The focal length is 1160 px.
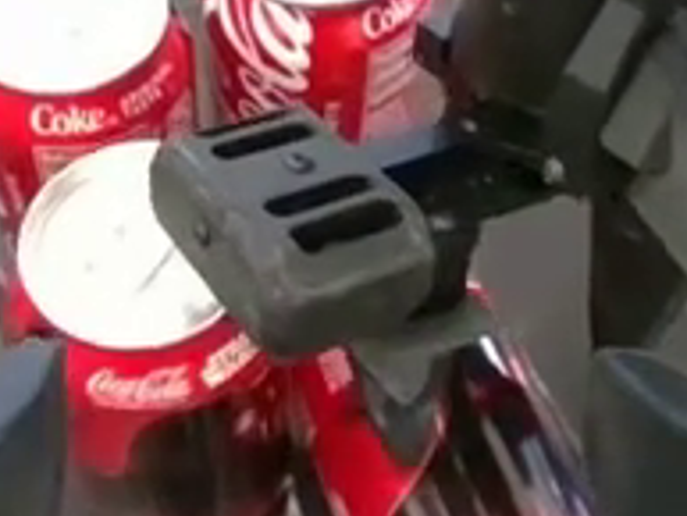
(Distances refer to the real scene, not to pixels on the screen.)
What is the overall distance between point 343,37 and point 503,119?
78 millimetres

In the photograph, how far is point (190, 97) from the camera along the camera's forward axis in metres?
0.301

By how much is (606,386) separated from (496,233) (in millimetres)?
314

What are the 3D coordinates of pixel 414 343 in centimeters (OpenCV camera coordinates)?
(1.4, 1.8, 24.7)

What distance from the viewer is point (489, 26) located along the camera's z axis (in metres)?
0.220

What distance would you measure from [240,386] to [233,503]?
7.2 cm

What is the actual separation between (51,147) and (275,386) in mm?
80

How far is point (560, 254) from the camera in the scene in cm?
41.2

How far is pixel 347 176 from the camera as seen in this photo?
22.6cm

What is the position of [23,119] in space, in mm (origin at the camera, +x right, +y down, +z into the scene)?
(-79, -34, 274)

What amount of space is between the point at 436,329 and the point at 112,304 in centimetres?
6.9

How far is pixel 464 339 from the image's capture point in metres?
0.256

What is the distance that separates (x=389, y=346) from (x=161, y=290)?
49 millimetres

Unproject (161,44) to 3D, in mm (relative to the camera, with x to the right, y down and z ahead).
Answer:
(-46, -53, 282)

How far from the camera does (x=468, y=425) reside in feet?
0.913

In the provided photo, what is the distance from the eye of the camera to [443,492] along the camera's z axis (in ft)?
0.888

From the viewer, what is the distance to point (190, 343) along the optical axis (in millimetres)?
236

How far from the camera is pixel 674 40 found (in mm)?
185
